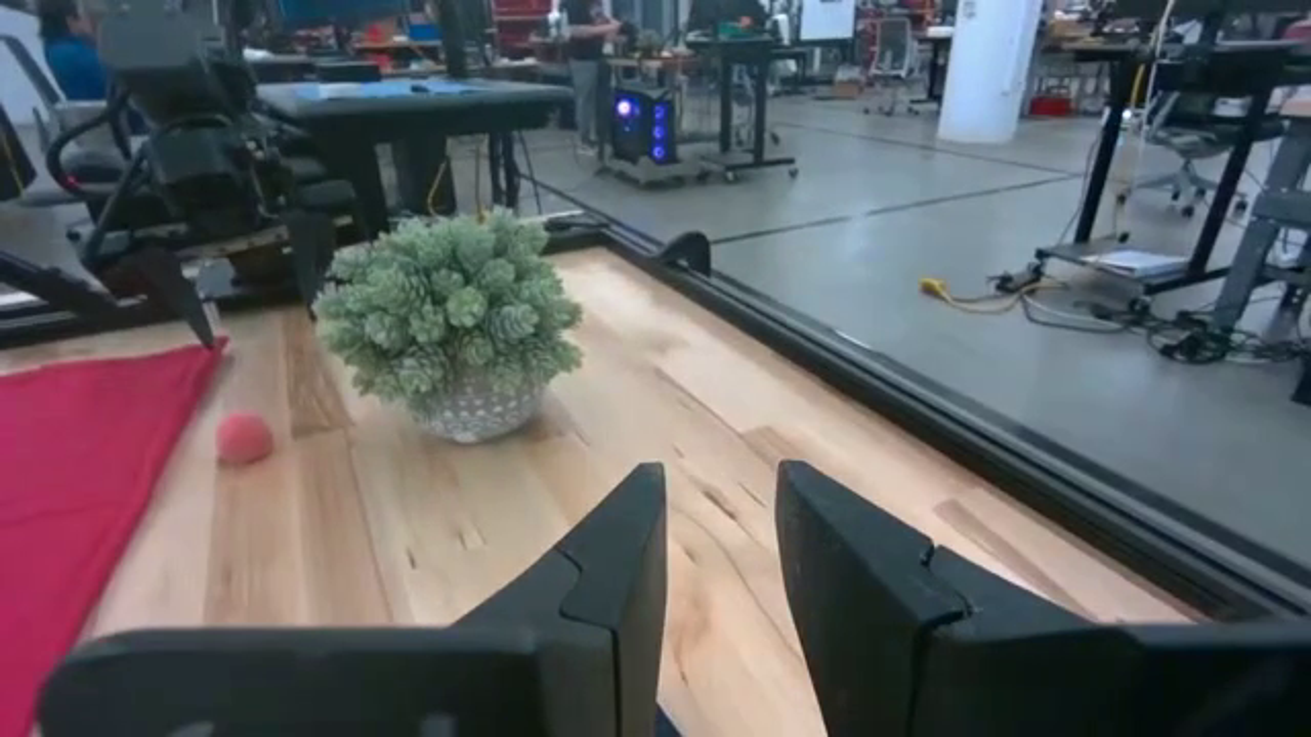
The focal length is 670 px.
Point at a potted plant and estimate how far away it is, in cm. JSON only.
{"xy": [447, 314], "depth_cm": 35.3}
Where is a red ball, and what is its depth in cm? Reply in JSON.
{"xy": [242, 428], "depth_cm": 41.4}
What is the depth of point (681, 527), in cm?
35.8
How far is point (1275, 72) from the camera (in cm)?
222.8
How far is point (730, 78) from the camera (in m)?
4.572
